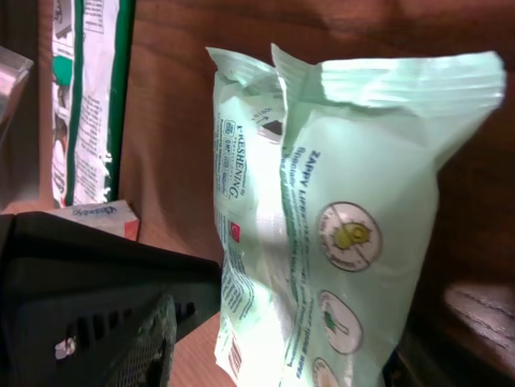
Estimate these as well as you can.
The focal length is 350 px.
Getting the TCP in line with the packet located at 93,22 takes 11 cm left and 8 cm up.
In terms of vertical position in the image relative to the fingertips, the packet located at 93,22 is further up.
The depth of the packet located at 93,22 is 22 cm.
